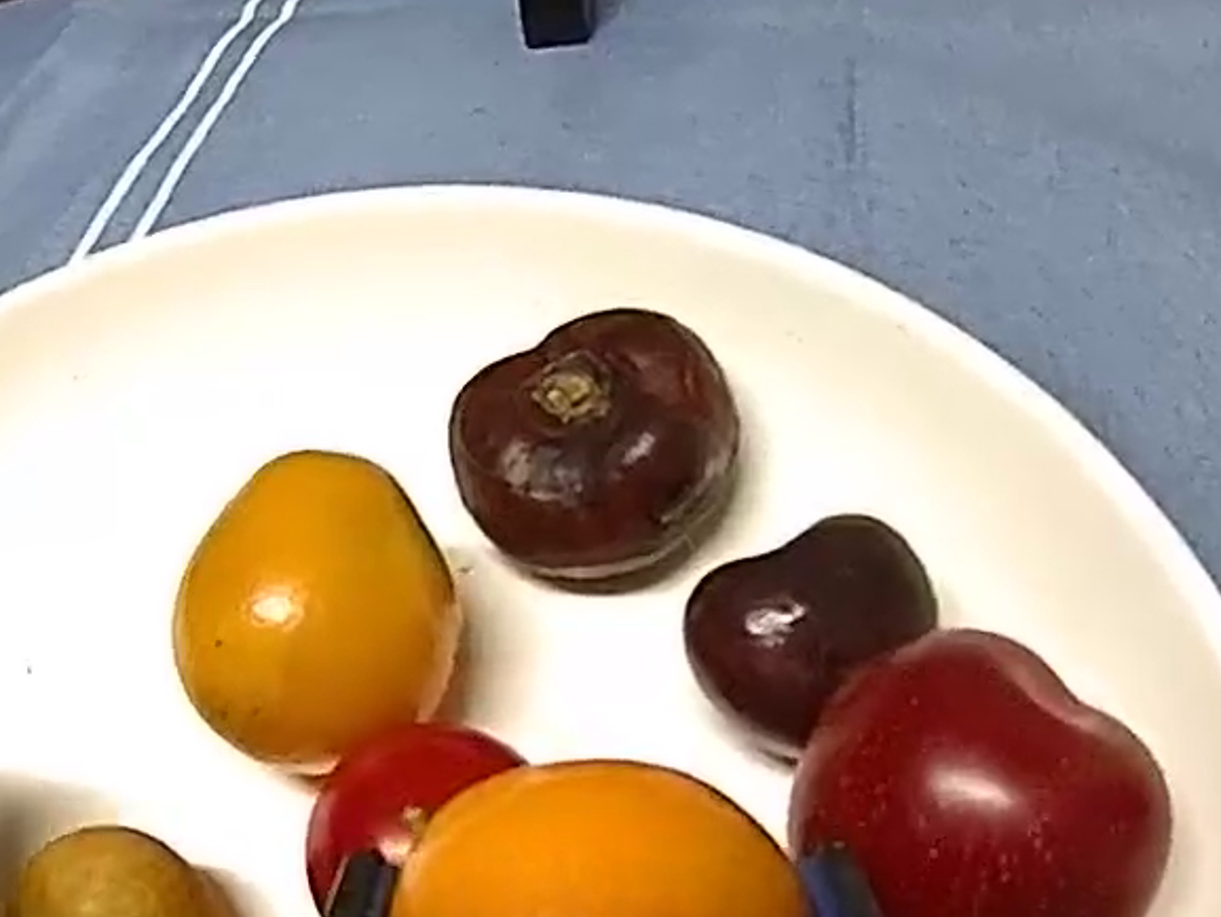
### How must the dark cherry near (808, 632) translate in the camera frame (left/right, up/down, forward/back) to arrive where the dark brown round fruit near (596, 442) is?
Left 25 millimeters, then up 25 millimeters, then forward 23 millimeters

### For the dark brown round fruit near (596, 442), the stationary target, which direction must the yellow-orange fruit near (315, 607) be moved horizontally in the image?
Right

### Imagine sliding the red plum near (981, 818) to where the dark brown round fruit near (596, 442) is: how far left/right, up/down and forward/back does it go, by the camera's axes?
Left 38 millimeters, then up 41 millimeters, then forward 57 millimeters

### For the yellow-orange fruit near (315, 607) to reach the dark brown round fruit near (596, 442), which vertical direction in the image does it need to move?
Up

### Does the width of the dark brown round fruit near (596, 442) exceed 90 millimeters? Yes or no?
No

